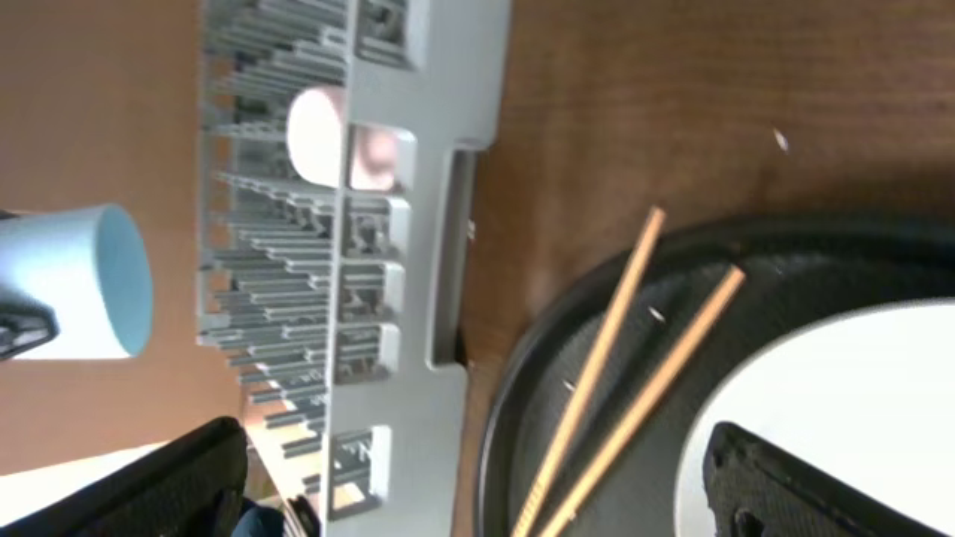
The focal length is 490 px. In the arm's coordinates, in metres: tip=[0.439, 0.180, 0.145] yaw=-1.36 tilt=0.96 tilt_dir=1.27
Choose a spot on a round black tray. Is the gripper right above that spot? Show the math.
Round black tray: at (830, 266)
Going straight down, the gripper lands at: (750, 361)
Gap right in the picture ≈ 0.019 m
Gap up in the picture ≈ 0.035 m
Picture right, in the arm's axes = (cos(yaw), sin(yaw)) = (cos(-1.36), sin(-1.36)) = (0.209, -0.978)
Picture up, in the arm's axes = (-sin(yaw), cos(yaw)) = (0.978, 0.209)
Move = gap right × picture right + gap up × picture up = 0.019 × (0.209, -0.978) + 0.035 × (0.978, 0.209) = (0.038, -0.011) m
Goal = tip + move = (0.439, 0.180) + (0.038, -0.011) = (0.477, 0.169) m
Length of the move = √(0.038² + (-0.011)²) = 0.040 m
Lined up (within 0.02 m)? 0.040 ≥ 0.02, so no
